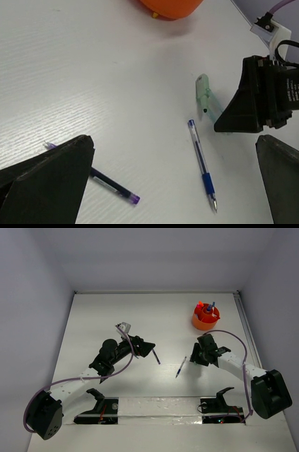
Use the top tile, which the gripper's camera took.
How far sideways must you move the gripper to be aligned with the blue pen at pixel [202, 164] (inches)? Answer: My estimate is 1.2 inches right.
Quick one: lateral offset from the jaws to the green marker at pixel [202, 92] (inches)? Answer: Around 1.4 inches right.
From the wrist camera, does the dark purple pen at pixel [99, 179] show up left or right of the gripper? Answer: Left!
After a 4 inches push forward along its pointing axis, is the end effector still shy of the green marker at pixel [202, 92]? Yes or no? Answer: yes
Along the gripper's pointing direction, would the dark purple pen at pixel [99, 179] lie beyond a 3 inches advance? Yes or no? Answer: no
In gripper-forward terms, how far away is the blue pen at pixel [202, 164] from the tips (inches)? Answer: The blue pen at pixel [202, 164] is 4.2 inches ahead.
